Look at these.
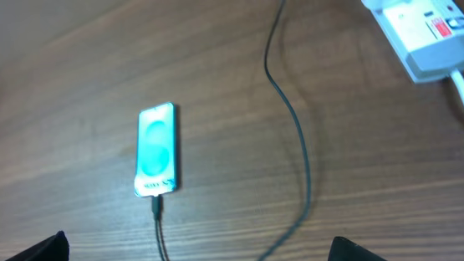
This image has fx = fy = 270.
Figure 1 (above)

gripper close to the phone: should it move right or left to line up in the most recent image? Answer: left
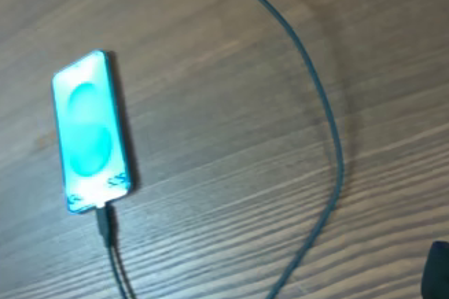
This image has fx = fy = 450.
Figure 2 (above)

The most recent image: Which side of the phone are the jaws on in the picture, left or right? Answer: right
